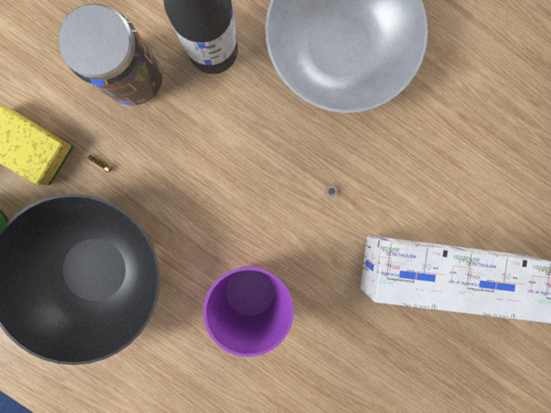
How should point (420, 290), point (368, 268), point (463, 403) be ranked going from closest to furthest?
point (420, 290) < point (368, 268) < point (463, 403)

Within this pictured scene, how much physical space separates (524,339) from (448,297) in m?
0.163

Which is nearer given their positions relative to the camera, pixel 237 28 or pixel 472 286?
pixel 472 286

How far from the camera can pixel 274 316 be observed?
1.704 feet

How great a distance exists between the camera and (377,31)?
0.551 meters

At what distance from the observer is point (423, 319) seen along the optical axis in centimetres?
56.9

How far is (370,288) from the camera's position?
0.518 meters

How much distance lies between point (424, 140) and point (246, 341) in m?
0.317

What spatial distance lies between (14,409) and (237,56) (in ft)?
3.936

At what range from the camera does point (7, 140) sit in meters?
0.511

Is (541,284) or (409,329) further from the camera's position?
(409,329)

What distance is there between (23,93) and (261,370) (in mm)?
434

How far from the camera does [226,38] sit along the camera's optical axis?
0.454 meters

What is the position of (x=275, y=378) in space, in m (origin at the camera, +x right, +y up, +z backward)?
(0.000, -0.209, -0.564)

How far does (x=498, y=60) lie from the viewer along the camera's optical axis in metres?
0.563

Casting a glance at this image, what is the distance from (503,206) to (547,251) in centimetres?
8.0

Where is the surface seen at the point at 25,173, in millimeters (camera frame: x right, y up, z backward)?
(-277, 37, -513)

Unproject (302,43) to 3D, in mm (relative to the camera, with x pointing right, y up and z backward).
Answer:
(32, 194, -549)

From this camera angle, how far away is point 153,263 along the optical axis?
516 mm

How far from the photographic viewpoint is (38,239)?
525 mm

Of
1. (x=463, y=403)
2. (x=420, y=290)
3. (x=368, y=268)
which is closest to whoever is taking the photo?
(x=420, y=290)

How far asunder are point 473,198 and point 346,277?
0.602ft
